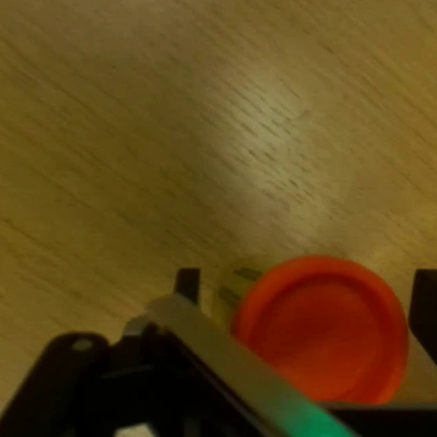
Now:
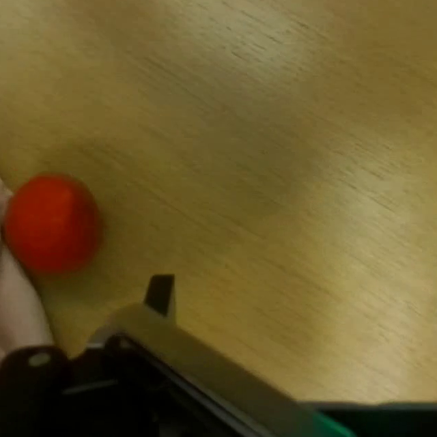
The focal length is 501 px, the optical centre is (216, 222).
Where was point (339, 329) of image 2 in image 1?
hidden
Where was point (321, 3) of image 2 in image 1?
out of view
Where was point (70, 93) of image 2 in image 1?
out of view
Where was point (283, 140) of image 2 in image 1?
[93, 106]
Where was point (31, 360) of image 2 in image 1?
on the gripper
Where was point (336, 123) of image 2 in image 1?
[178, 89]
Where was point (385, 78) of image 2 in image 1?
[255, 27]
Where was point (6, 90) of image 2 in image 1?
out of view
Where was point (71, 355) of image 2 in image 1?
on the gripper
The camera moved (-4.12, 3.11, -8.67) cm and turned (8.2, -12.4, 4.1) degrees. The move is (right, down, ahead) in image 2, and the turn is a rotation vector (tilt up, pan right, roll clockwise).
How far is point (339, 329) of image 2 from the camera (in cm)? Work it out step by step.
Same point in image 1: hidden, so can't triangulate
Depth by eye ≈ 25.6 cm
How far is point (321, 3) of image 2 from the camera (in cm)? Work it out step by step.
Same point in image 1: out of view, so can't triangulate
Depth by eye ≈ 27.4 cm
